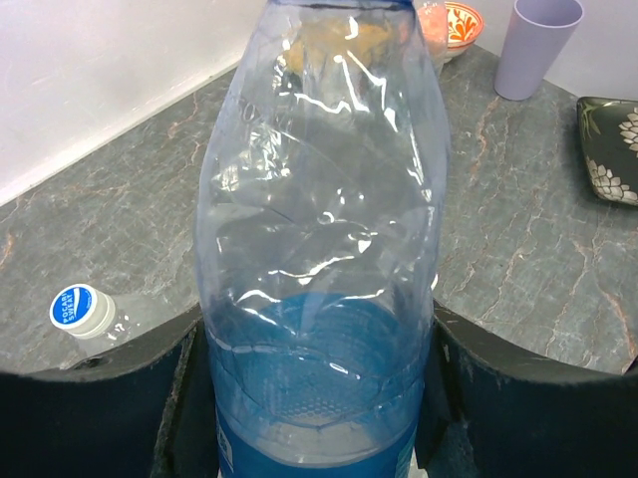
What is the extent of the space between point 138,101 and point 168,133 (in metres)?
0.087

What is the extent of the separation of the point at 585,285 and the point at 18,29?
2.436ft

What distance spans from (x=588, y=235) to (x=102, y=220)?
2.081ft

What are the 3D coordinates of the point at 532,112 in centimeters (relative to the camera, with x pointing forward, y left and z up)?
(59.1, -31.7, 19.6)

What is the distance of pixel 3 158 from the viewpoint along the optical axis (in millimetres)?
540

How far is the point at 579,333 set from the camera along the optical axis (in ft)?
1.385

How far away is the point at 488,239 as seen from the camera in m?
0.485

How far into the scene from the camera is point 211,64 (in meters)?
0.678

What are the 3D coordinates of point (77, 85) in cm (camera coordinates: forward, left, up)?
(55.0, 35.3, 22.1)

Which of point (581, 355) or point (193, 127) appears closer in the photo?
point (581, 355)

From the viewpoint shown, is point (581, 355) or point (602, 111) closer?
point (581, 355)

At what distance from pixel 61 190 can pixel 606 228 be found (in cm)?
74.0

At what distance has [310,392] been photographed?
60mm

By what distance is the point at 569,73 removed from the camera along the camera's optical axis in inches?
24.38

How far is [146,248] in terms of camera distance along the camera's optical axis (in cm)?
50.3

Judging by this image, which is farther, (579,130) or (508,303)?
(579,130)

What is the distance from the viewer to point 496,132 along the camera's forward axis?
573 millimetres

